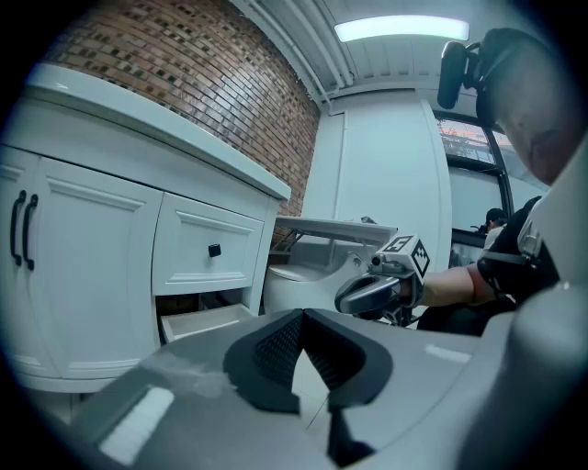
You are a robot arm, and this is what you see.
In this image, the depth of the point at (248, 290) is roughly 17.2 inches.
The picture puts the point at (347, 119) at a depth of 50.2 inches.
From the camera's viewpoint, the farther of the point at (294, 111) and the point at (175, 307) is the point at (294, 111).
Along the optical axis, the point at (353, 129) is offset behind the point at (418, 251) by 41.0 inches.
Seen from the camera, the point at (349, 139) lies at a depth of 48.5 inches.
